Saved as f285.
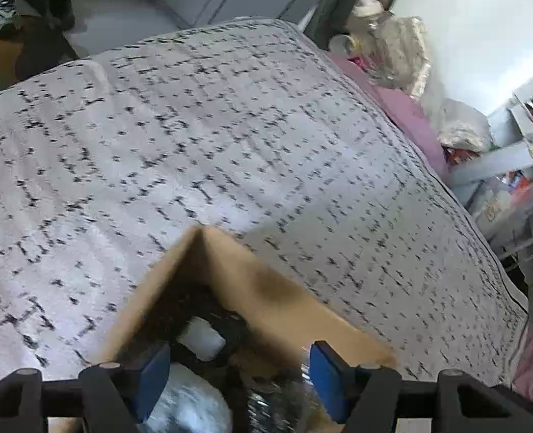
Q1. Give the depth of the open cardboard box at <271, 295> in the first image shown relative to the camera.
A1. Around 227 mm.

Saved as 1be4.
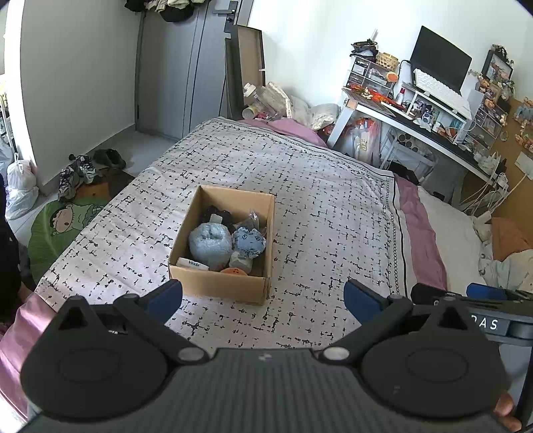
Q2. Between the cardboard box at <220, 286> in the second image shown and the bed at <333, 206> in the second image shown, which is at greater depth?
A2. The bed.

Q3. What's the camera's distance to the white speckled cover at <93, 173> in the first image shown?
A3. Around 285 mm.

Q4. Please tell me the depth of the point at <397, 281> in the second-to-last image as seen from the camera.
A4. Around 429 mm.

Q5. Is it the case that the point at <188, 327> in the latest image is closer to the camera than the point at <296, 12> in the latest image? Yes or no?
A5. Yes.

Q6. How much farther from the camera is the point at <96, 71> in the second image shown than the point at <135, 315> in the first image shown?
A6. 867 mm.

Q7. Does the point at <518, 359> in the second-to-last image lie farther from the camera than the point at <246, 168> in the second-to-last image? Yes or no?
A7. Yes.

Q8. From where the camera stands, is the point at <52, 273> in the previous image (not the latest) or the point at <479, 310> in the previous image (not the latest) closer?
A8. The point at <52, 273> in the previous image (not the latest).

